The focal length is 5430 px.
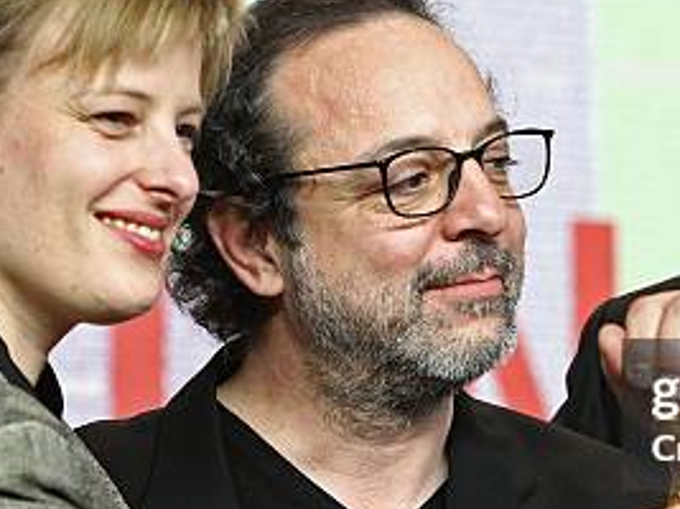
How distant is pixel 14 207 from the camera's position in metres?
4.65

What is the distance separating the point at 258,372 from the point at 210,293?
0.25 metres

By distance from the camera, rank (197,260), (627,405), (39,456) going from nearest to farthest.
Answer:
1. (39,456)
2. (627,405)
3. (197,260)

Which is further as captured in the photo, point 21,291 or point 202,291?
point 202,291

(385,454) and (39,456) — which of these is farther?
(385,454)

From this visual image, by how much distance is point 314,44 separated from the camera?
5991 millimetres

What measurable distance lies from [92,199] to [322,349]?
1.15 meters

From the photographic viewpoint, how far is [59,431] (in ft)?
14.3

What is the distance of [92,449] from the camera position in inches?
228

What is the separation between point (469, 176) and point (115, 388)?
8.44 feet

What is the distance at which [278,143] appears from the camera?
233 inches

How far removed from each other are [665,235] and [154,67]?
4.09 m

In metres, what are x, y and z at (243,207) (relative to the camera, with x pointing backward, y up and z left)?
(-6.03, 0.05, 0.11)

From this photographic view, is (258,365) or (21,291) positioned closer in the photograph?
(21,291)

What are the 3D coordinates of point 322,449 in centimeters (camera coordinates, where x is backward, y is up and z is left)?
(-577, -21, 2)

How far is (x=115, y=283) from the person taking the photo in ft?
15.5

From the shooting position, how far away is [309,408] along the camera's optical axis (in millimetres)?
5824

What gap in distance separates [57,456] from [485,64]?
4.26m

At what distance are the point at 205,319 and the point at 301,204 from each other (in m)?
0.36

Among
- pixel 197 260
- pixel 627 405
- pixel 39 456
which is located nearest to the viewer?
pixel 39 456

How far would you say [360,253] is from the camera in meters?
5.73

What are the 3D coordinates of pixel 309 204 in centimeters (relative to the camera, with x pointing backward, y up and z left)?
(-585, 5, 3)

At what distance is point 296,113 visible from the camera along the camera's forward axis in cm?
592
